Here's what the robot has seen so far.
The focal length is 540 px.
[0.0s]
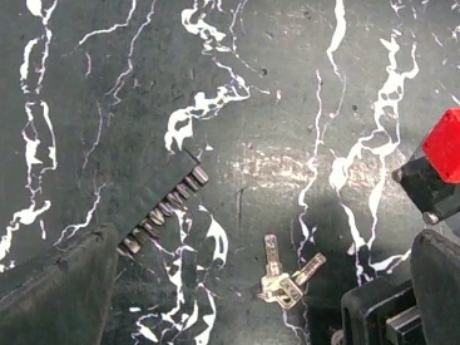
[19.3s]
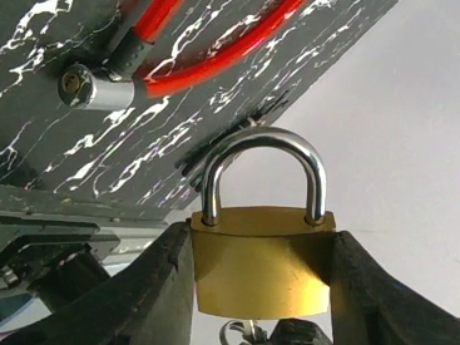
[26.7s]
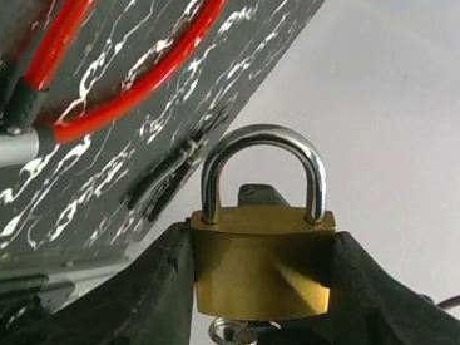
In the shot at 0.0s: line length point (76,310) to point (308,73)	26.6 centimetres
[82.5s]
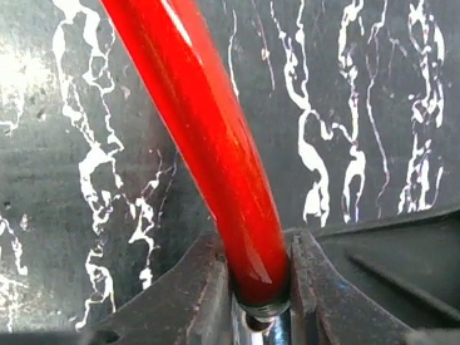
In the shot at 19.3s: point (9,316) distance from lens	54.3 centimetres
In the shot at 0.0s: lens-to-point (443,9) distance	36.5 centimetres
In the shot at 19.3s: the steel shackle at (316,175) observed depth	13.4 centimetres
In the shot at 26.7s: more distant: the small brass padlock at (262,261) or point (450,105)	Point (450,105)
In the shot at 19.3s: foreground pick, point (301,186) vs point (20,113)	Point (20,113)
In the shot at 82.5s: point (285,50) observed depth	30.5 centimetres
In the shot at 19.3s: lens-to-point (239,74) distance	50.9 centimetres
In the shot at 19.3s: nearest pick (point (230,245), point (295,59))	Point (230,245)
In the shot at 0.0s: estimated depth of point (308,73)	35.6 centimetres
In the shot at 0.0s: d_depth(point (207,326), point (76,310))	20.8 centimetres
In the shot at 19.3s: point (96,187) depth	47.0 centimetres
